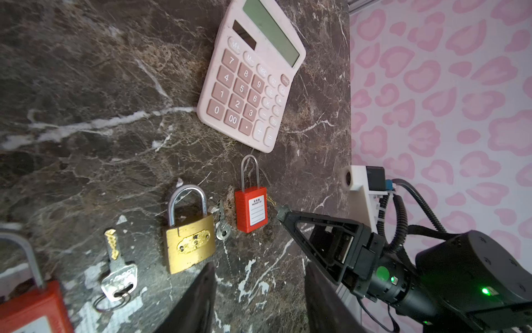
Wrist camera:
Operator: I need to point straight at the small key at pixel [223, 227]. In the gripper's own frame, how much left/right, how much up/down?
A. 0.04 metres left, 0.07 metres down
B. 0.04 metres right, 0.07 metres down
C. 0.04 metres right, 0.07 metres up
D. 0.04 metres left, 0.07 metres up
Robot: A
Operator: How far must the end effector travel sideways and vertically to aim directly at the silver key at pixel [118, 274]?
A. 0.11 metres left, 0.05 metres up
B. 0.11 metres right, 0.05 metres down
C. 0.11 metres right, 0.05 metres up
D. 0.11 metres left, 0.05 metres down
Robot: D
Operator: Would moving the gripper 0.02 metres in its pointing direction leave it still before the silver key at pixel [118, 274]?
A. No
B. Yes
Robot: B
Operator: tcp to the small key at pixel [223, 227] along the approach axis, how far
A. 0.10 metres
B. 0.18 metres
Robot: A
